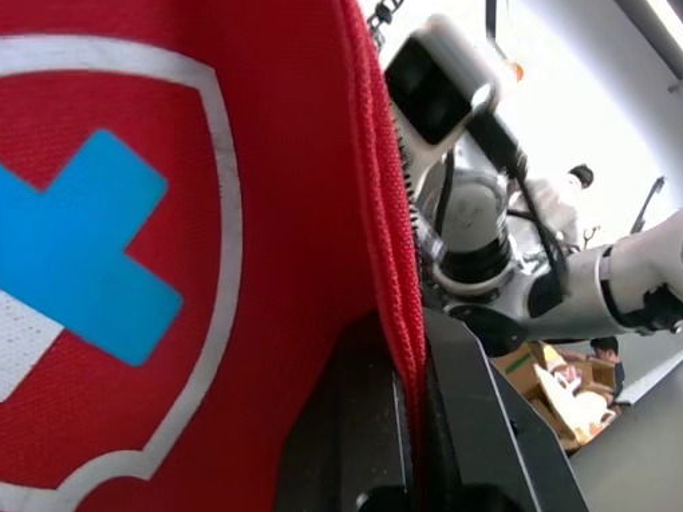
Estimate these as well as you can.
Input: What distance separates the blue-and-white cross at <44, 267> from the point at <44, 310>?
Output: 7 millimeters
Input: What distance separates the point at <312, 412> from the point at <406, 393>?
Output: 13 millimeters
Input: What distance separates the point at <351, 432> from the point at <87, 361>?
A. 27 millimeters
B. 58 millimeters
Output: B.
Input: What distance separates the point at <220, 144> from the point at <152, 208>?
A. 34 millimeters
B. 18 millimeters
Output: B.
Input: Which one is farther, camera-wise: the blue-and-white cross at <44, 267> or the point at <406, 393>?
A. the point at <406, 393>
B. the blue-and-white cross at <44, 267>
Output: B.
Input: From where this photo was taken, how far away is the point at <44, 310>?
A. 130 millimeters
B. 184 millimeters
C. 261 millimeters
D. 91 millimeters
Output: D.
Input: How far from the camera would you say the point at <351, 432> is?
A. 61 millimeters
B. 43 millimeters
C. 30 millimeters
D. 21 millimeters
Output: A.
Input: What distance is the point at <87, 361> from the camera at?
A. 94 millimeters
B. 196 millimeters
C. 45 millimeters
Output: A.
